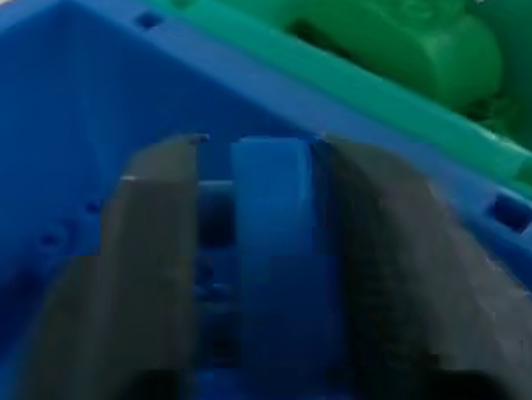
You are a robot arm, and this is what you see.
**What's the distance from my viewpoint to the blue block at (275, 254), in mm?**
81 millimeters

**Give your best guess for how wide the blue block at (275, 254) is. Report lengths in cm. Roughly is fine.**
1 centimeter

